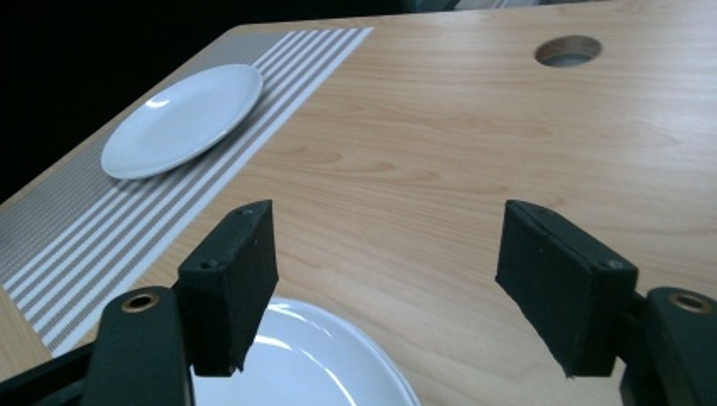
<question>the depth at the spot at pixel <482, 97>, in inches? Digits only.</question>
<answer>11.8</answer>
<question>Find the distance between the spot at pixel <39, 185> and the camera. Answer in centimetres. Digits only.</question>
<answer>46.6</answer>
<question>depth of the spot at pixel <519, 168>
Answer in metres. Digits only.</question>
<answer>0.238</answer>
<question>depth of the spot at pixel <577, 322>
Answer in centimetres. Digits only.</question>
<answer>7.0</answer>
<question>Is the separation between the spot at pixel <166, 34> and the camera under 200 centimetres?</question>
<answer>yep</answer>
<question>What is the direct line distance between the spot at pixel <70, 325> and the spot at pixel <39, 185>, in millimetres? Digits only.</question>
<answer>291</answer>
